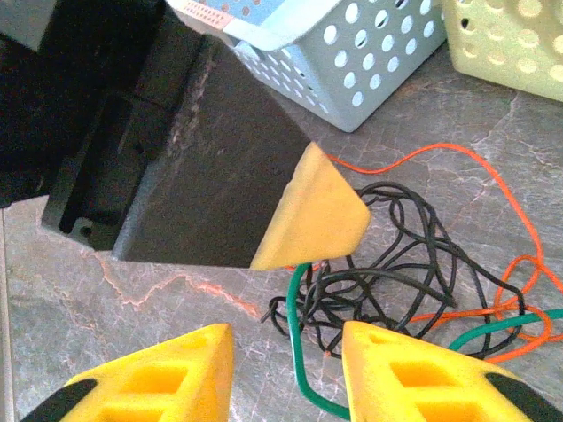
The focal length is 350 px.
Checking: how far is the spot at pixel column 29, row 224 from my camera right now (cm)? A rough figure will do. 40
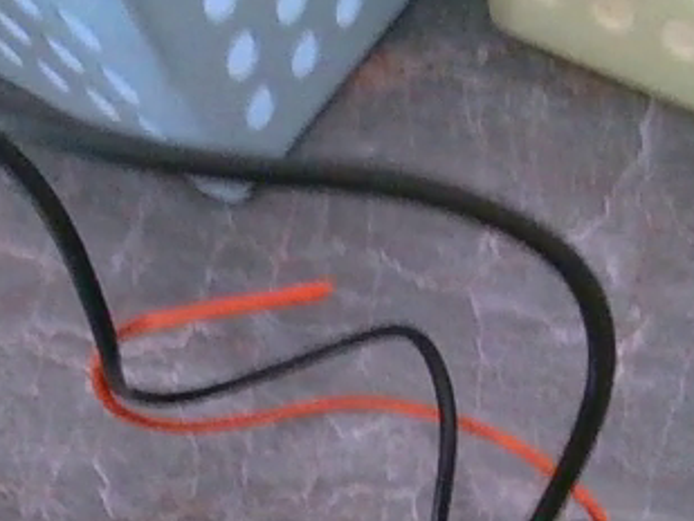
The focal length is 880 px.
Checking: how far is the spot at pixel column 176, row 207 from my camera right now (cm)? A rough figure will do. 20
